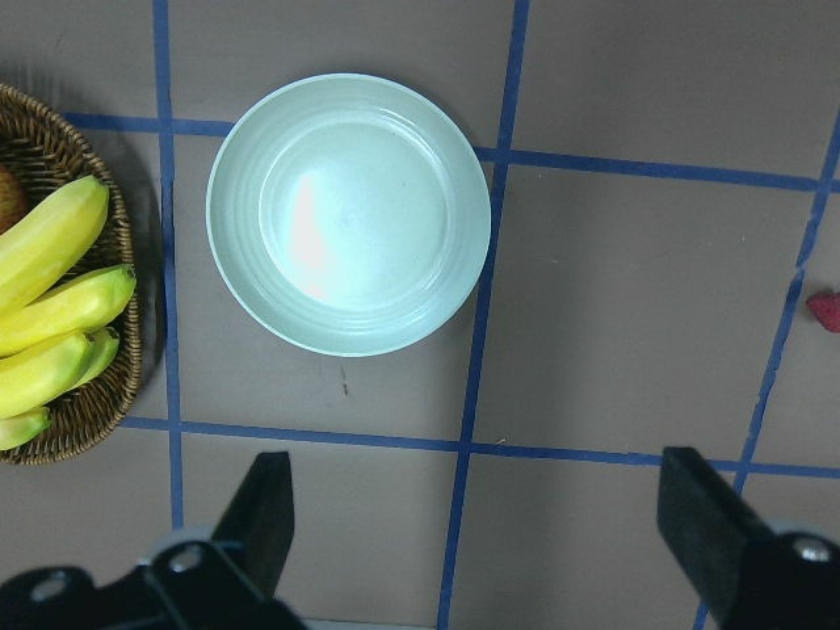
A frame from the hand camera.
> Does the plate measure less than 40 centimeters from side to side? Yes or no?
yes
> Checking: how far is the plate from my camera right now, in cm? Tell me briefly.
Somewhere near 44.4 centimeters.
